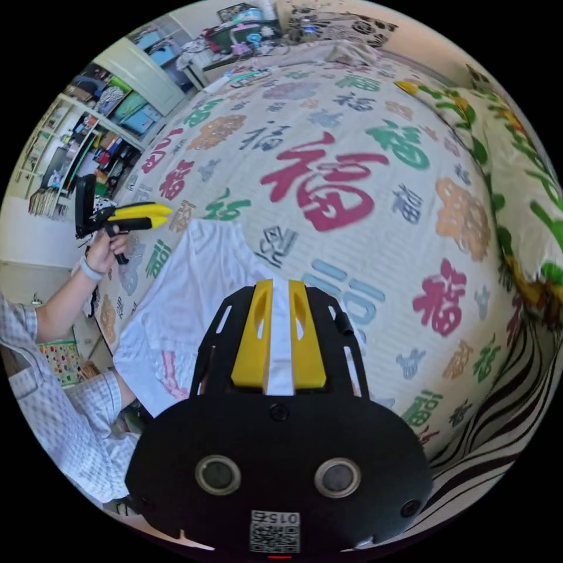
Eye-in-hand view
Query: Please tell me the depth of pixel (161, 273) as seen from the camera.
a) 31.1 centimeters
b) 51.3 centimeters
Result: a
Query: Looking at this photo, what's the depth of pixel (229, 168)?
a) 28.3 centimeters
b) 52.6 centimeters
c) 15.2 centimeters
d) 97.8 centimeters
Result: a
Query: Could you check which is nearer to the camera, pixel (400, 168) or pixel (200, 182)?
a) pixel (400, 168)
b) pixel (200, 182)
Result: a
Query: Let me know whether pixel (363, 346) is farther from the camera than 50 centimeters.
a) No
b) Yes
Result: a
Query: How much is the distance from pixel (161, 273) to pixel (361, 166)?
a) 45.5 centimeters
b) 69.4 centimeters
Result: a
